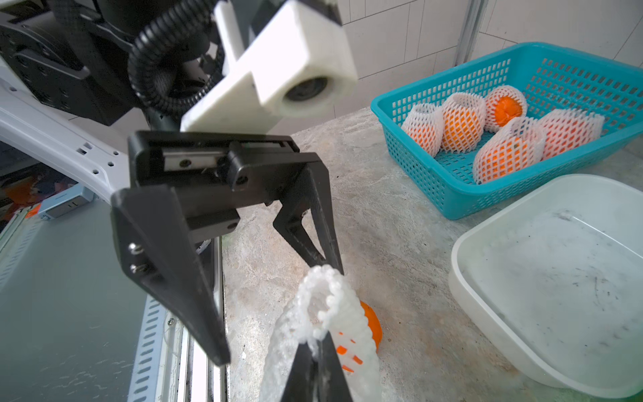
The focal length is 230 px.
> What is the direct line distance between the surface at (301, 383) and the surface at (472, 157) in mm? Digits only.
496
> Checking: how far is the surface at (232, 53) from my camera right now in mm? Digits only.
82
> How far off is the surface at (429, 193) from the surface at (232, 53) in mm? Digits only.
367
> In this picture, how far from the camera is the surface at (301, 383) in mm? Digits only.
67
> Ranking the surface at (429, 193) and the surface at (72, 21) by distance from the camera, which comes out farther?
surface at (429, 193)
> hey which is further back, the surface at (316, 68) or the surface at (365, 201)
surface at (365, 201)
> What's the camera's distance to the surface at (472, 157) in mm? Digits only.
428
